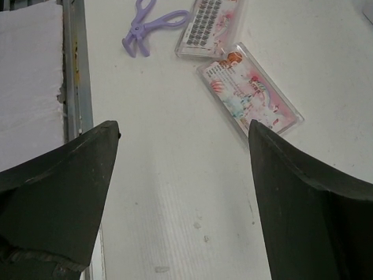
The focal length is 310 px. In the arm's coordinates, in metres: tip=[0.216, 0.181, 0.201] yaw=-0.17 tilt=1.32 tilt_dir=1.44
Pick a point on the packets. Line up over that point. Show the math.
Packets: pixel (214, 19)
Where the gripper would land: (217, 185)
Error right in the image ~ 0.002 m
Error up in the image ~ 0.197 m
Image right, in the arm's axes = (cos(yaw), sin(yaw)) = (cos(-0.17), sin(-0.17)) = (0.986, -0.169)
Image up, in the arm's axes = (-sin(yaw), cos(yaw)) = (0.169, 0.986)
Move = error right * image right + error up * image up = 0.002 * (0.986, -0.169) + 0.197 * (0.169, 0.986) = (0.035, 0.194) m
Goal = tip + move = (0.216, 0.181) + (0.035, 0.194) = (0.251, 0.375) m
Distance to move = sqrt(0.035**2 + 0.194**2) = 0.197 m
Already lined up (within 0.02 m)? 0.197 >= 0.02, so no
